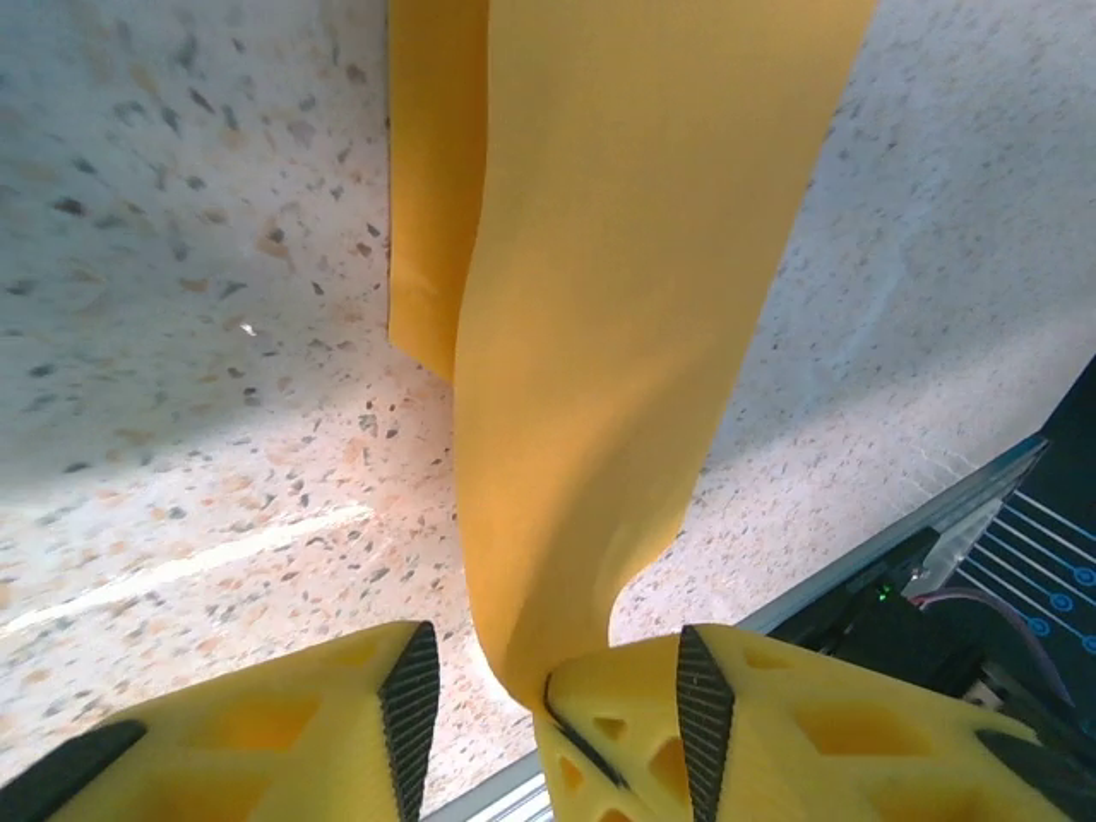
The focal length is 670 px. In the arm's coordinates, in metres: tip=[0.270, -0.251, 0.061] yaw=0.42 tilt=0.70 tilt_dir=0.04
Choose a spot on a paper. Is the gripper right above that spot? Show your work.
Paper: pixel (617, 343)
Where the gripper would land: (387, 450)
Gap right in the picture ≈ 0.049 m
Gap up in the picture ≈ 0.007 m
Picture right, in the arm's axes = (cos(yaw), sin(yaw)) = (cos(0.42), sin(0.42)) = (0.913, 0.408)
Picture up, in the arm's axes = (-sin(yaw), cos(yaw)) = (-0.408, 0.913)
Move = gap right × picture right + gap up × picture up = 0.049 × (0.913, 0.408) + 0.007 × (-0.408, 0.913) = (0.042, 0.026) m
Goal = tip + move = (0.270, -0.251) + (0.042, 0.026) = (0.312, -0.225) m
Length of the move = √(0.042² + 0.026²) = 0.049 m
Lined up (within 0.02 m)? 0.049 ≥ 0.02, so no
